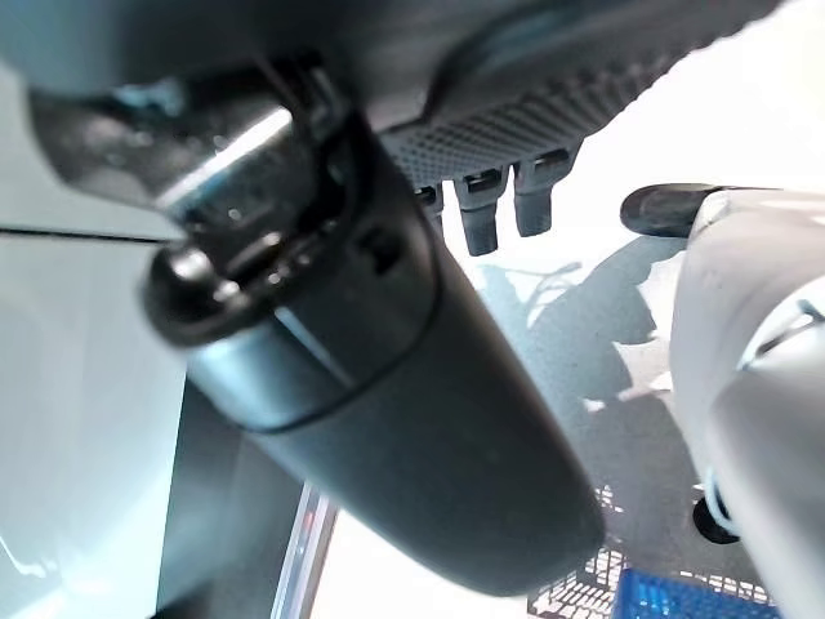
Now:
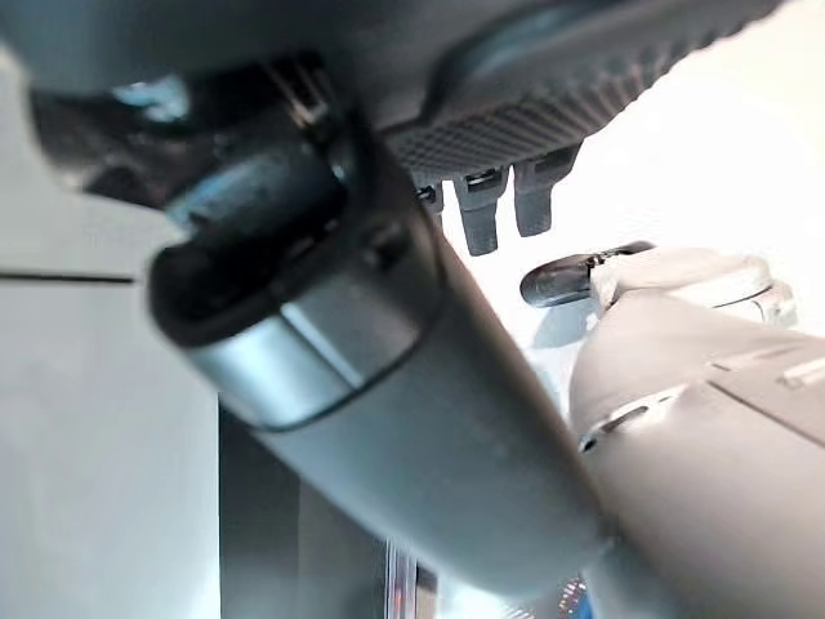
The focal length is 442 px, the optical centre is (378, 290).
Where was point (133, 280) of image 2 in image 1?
hidden
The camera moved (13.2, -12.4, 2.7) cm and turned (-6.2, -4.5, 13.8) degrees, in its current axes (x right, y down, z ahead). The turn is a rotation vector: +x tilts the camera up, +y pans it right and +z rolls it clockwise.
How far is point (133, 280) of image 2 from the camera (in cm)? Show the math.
Match in image 1: hidden, so can't triangulate
Depth by eye ≈ 58.5 cm
